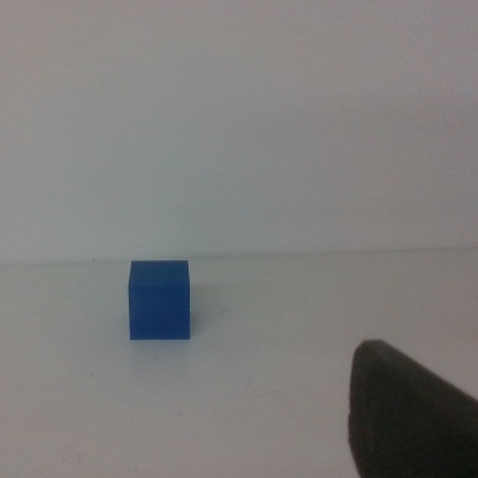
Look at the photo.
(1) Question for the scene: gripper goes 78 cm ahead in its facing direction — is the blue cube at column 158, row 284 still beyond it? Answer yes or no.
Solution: No.
